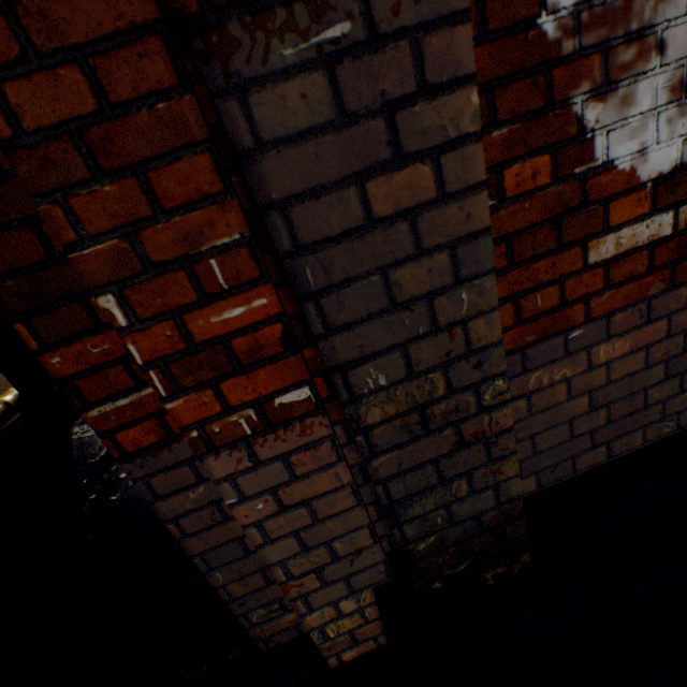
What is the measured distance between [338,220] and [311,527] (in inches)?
35.7

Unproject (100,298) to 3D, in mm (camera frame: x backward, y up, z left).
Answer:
(-729, 95, 516)

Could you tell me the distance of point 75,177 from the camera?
2.13ft

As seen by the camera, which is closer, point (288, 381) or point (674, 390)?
point (288, 381)

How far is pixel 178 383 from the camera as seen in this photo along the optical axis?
2.71 ft

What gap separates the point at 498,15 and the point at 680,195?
77 centimetres

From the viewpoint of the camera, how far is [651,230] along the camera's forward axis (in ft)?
3.45

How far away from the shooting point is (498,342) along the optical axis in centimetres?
86

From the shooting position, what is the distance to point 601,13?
2.69 feet

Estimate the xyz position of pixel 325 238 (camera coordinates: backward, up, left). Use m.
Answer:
(-0.68, 0.21, 0.04)

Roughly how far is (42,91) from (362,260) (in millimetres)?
634

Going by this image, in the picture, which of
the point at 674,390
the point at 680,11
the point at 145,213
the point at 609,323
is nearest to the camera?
the point at 145,213

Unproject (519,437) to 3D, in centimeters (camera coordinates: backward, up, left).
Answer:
(-124, -34, -64)

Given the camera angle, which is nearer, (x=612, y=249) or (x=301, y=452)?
(x=301, y=452)

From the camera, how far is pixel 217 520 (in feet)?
3.87

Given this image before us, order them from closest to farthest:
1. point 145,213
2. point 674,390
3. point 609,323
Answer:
1. point 145,213
2. point 609,323
3. point 674,390

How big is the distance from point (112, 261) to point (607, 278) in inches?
53.6

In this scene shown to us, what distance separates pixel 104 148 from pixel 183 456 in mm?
838

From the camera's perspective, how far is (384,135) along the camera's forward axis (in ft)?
2.08

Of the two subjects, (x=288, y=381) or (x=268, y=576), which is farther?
(x=268, y=576)

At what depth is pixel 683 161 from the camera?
99 centimetres

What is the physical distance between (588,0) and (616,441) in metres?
1.41

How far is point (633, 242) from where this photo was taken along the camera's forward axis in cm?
105
